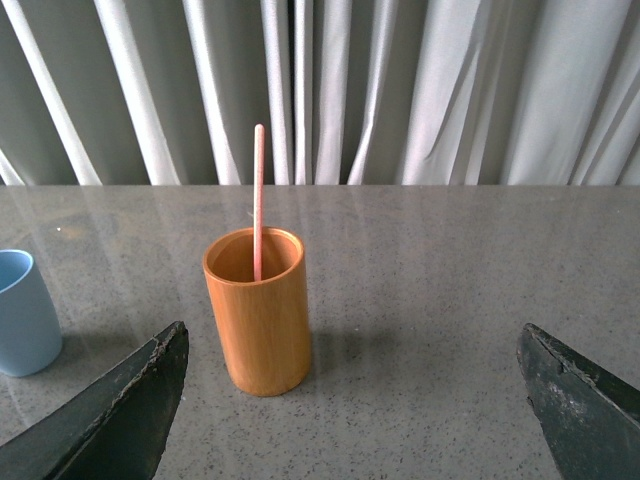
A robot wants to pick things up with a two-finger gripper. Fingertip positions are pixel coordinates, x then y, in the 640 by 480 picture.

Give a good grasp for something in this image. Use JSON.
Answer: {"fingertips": [[203, 275], [311, 267]]}

